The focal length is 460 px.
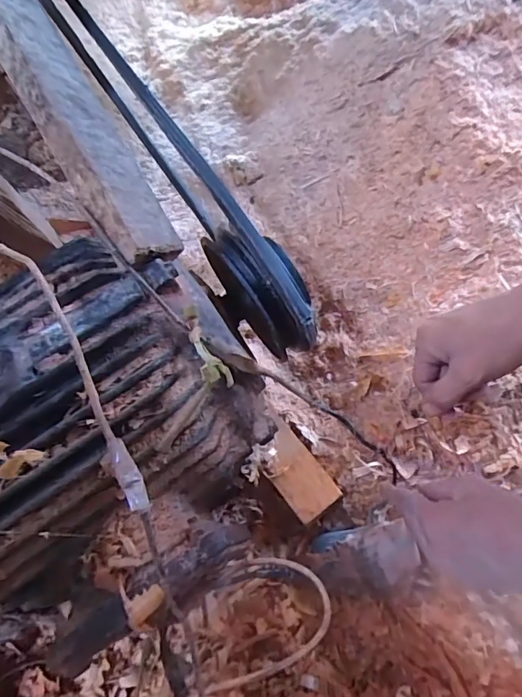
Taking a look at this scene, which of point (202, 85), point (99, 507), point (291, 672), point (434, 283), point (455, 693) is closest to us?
point (99, 507)

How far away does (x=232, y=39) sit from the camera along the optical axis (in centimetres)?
74.9

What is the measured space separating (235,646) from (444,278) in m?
0.455

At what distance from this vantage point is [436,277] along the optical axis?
0.558 m

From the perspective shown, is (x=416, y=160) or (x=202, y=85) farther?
(x=202, y=85)

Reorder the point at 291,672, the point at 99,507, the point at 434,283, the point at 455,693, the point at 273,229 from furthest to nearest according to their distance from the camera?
1. the point at 273,229
2. the point at 434,283
3. the point at 291,672
4. the point at 455,693
5. the point at 99,507

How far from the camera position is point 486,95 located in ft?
1.847

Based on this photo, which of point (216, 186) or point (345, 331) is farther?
point (345, 331)

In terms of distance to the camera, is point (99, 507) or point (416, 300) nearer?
point (99, 507)

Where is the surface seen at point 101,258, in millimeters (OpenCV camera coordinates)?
(-131, -74, 373)

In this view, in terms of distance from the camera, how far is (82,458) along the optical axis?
0.331 metres

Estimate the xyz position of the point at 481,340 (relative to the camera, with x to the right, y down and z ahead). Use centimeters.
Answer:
(17.1, -0.7, 36.6)

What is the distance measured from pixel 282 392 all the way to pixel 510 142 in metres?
0.405

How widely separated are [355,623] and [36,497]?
1.109 ft

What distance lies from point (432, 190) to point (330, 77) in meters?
0.212

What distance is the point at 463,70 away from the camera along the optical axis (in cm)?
55.9

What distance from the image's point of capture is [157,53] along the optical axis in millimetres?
843

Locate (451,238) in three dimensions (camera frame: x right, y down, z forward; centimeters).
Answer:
(22.9, -13.3, 55.8)

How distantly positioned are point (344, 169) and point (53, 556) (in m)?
0.564

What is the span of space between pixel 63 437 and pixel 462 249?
47.4 cm

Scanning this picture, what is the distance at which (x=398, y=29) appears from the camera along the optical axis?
0.571m

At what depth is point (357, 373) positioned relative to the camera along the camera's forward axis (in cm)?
56.5

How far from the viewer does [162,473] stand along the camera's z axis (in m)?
0.355
